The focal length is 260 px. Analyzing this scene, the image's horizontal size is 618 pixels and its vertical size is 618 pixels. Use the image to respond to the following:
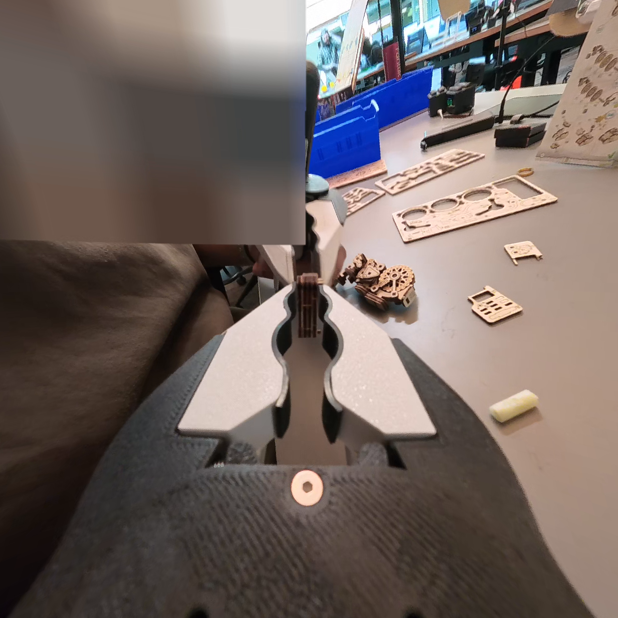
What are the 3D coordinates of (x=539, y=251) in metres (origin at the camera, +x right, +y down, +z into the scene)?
(0.219, -0.055, 0.247)

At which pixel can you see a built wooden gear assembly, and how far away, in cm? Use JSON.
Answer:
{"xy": [381, 282], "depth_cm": 26.1}

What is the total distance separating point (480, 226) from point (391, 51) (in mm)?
1115

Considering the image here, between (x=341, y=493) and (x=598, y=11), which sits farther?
(x=598, y=11)

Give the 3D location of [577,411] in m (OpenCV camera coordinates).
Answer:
(0.154, 0.059, 0.148)

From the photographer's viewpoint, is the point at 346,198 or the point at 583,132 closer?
the point at 583,132

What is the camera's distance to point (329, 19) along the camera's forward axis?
433.8 centimetres

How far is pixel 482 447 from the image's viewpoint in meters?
0.061

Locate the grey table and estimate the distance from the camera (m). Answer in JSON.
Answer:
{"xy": [501, 351], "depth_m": 0.189}

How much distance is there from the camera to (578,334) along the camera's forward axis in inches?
7.07

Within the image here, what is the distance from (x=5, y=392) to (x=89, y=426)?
44 millimetres

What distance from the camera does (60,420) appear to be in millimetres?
152

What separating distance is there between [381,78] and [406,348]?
5371mm

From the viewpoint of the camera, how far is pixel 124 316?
21.3 cm

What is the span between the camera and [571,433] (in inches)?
5.59

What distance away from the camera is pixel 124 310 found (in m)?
0.215

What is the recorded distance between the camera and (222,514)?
1.82 inches

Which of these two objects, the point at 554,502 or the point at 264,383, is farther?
the point at 554,502

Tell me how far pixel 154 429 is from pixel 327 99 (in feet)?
4.419
